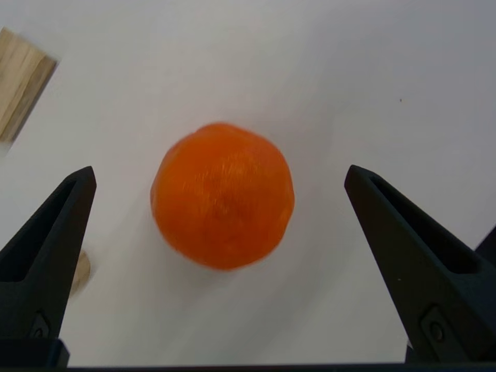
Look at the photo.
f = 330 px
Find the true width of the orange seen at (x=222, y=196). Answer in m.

My estimate is 0.066 m.

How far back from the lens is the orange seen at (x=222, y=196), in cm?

14.1 cm or so.

